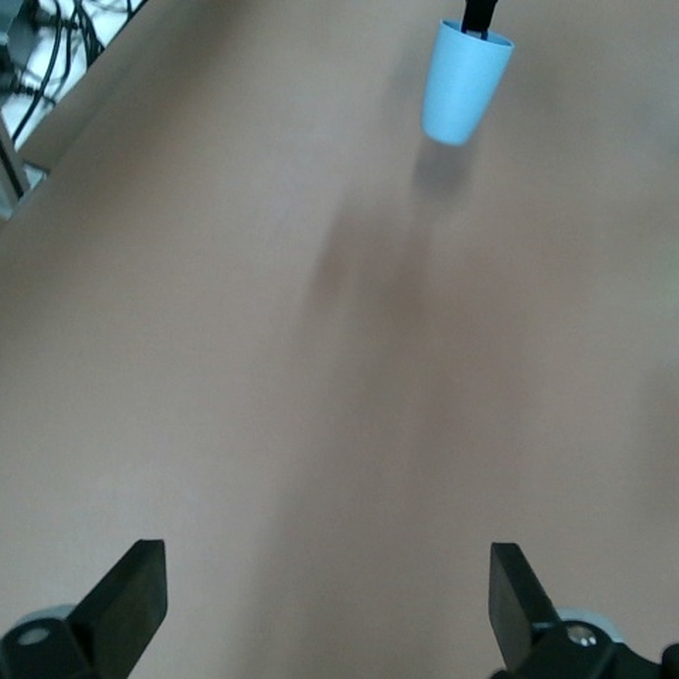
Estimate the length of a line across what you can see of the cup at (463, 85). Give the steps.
Actual span ≈ 7.3 cm
Opposite edges: (429, 75), (492, 95)
Span in pixels = √((492 − 429)² + (95 − 75)²) = 66 px
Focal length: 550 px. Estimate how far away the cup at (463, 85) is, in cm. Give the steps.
Distance = focal length × actual span ÷ span in pixels = 550 × 7.3 ÷ 66 = 60.8 cm
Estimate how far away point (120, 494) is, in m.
0.491
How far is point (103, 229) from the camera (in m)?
0.594
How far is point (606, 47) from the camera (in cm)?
102.8
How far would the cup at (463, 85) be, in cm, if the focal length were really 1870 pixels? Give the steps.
Distance = focal length × actual span ÷ span in pixels = 1870 × 7.3 ÷ 66 = 206.8 cm
